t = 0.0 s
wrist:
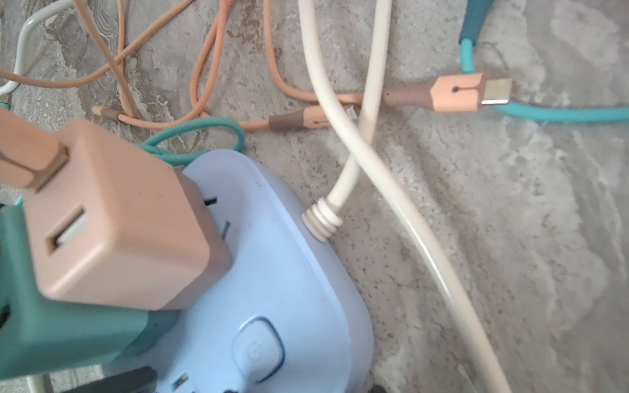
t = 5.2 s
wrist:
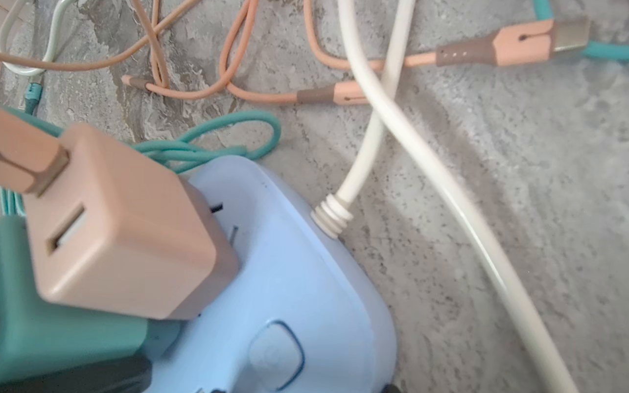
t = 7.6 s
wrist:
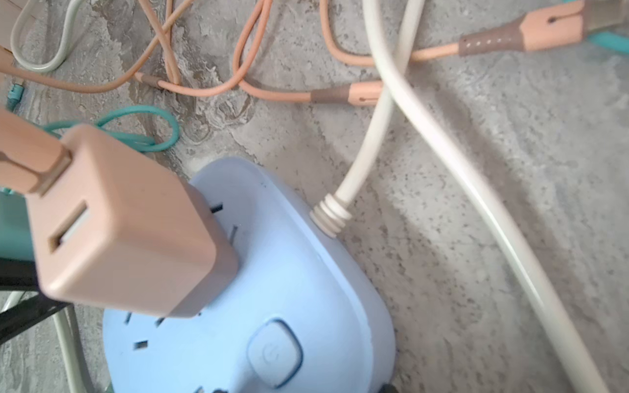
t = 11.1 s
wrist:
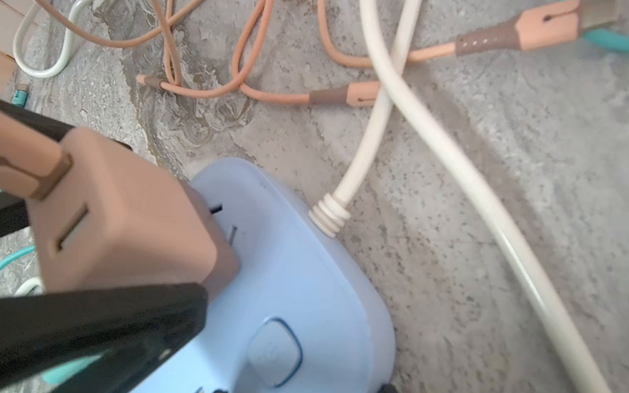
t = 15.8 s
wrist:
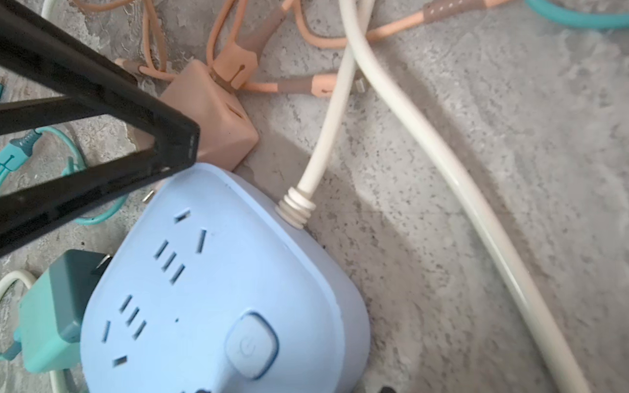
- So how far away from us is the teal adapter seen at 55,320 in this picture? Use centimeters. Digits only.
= 14.0
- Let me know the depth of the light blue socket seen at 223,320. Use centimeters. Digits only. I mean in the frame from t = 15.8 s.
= 9.9
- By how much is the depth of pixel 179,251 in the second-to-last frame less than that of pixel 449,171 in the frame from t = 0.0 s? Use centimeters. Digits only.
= 3.7
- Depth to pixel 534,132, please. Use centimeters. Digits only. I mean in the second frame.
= 10.6
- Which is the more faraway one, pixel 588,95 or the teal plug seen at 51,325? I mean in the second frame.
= pixel 588,95
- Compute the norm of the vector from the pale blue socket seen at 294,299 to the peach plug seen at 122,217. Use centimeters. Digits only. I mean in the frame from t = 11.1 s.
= 4.9
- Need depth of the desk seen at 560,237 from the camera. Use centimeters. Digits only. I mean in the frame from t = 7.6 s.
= 9.6
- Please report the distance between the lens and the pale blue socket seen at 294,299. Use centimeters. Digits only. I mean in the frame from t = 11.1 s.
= 9.3
